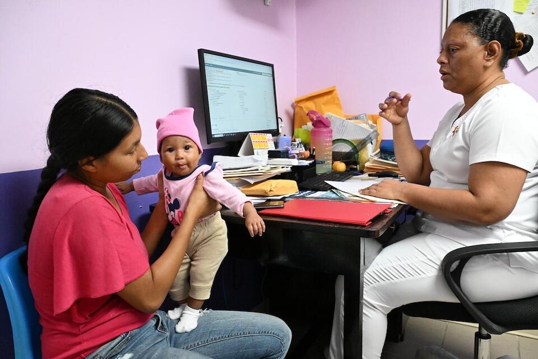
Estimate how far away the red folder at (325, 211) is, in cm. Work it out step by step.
Opposite edges: (261, 210), (376, 216)
True size ≈ 34.7 cm
Apparent size = sqrt((376 - 261)^2 + (216 - 210)^2) = 115 px
Focal length ≈ 380 px
Depth = focal length * true size / apparent size = 380 * 34.7 / 115 = 114.7 cm
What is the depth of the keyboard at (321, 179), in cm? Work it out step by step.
Opposite edges: (298, 186), (358, 174)
True size ≈ 26.4 cm
Apparent size = sqrt((358 - 298)^2 + (186 - 174)^2) = 61 px
Depth = focal length * true size / apparent size = 380 * 26.4 / 61 = 164.5 cm
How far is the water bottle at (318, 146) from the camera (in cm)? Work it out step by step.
Opposite edges: (316, 111), (323, 173)
True size ≈ 33.4 cm
Apparent size = sqrt((323 - 316)^2 + (173 - 111)^2) = 62 px
Depth = focal length * true size / apparent size = 380 * 33.4 / 62 = 204.7 cm
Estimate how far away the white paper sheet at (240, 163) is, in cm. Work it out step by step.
Opposite edges: (212, 161), (267, 160)
True size ≈ 21.0 cm
Apparent size = sqrt((267 - 212)^2 + (161 - 160)^2) = 55 px
Depth = focal length * true size / apparent size = 380 * 21.0 / 55 = 145.1 cm
